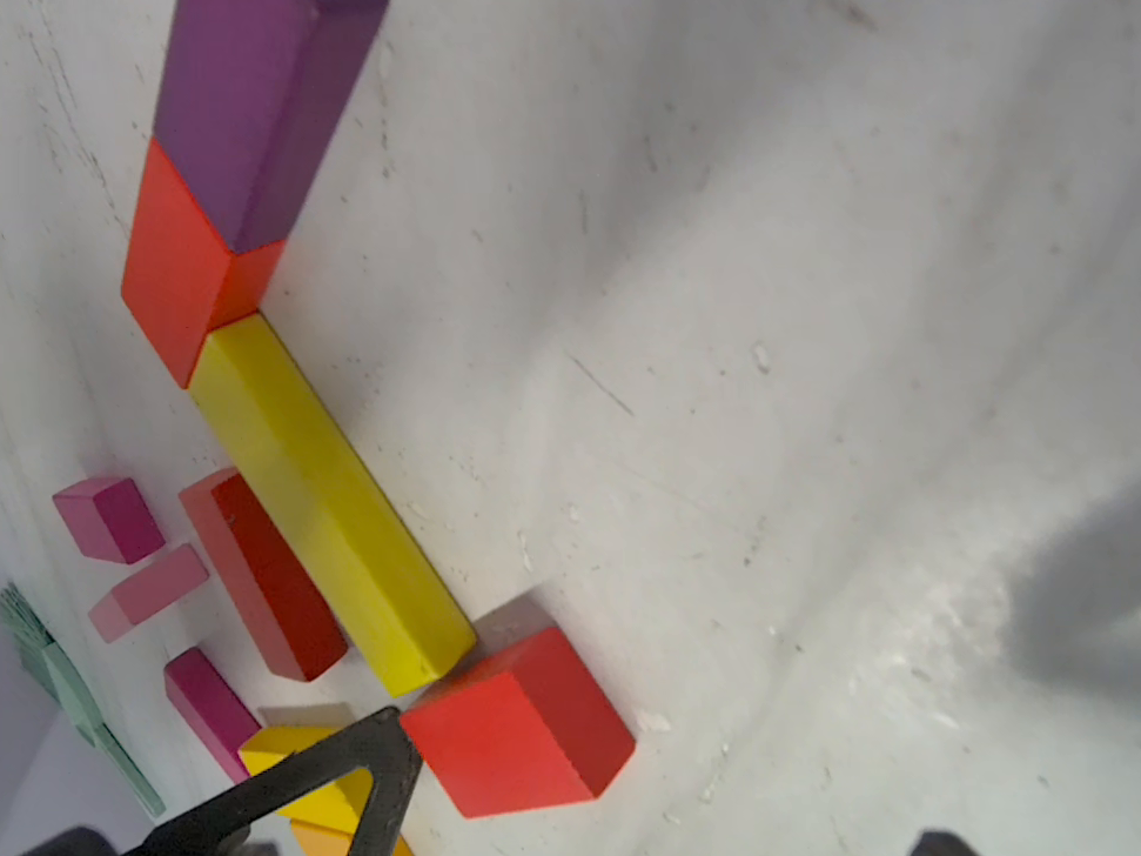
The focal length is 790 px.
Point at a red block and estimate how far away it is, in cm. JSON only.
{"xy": [522, 737], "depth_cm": 16.2}
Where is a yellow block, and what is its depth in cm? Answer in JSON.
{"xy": [381, 586], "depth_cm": 17.9}
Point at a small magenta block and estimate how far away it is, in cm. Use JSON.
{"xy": [106, 513], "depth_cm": 29.9}
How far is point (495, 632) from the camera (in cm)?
18.2
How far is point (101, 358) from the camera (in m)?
0.27
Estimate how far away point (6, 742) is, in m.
0.70
